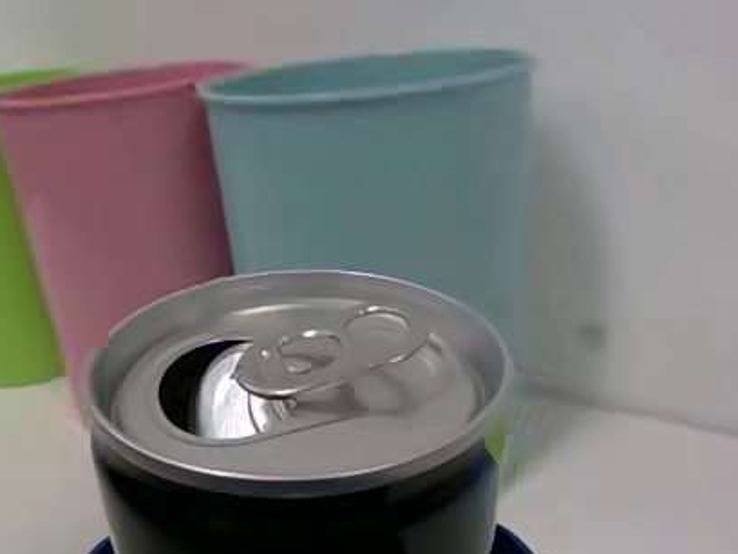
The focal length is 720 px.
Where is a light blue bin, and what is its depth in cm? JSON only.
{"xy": [436, 171], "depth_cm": 29.1}
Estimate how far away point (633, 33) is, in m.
0.363
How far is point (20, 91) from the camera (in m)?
0.458
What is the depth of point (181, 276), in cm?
41.4
